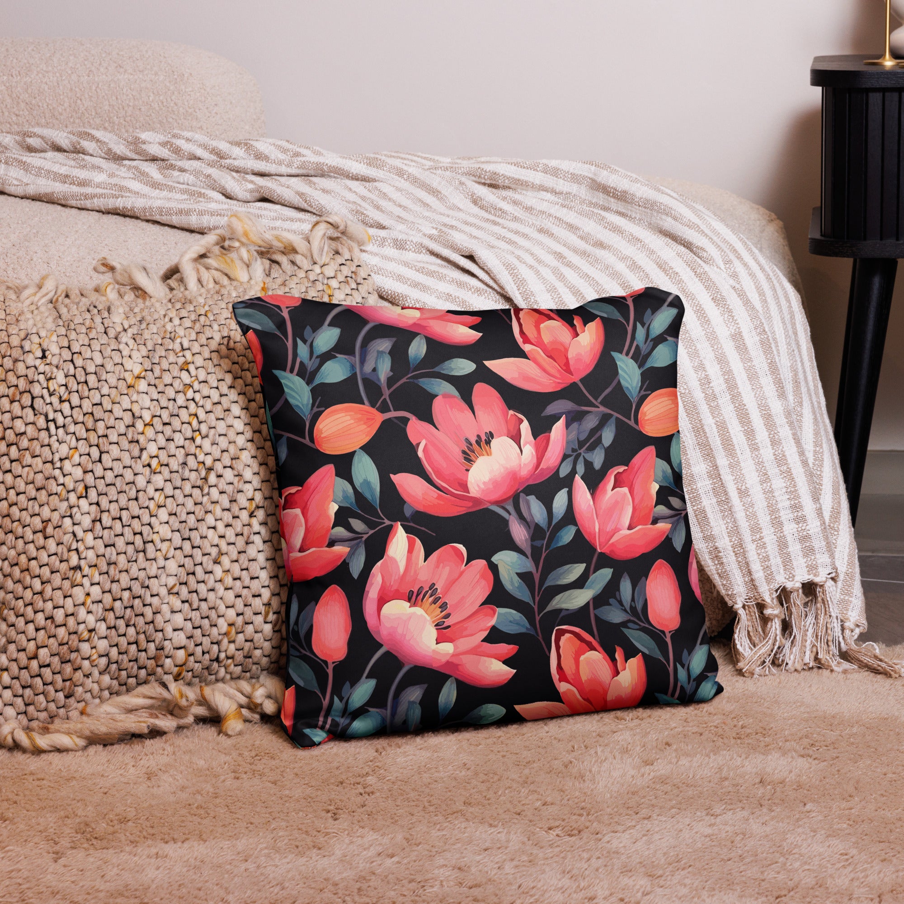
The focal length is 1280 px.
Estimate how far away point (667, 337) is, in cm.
127.2
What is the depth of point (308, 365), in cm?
119.9
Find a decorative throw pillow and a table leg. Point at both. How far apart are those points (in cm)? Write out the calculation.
Decorative throw pillow: at (479, 513), depth: about 118.5 cm
Table leg: at (862, 366), depth: about 170.8 cm
Offset in the image plane: about 55.2 cm
Depth offset = 170.8 - 118.5 = 52.3 cm
Straight-line distance = sqrt(offset in the image plane^2 + depth offset^2) = sqrt(55.2^2 + 52.3^2) = 76.0 cm
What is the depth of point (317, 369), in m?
1.199
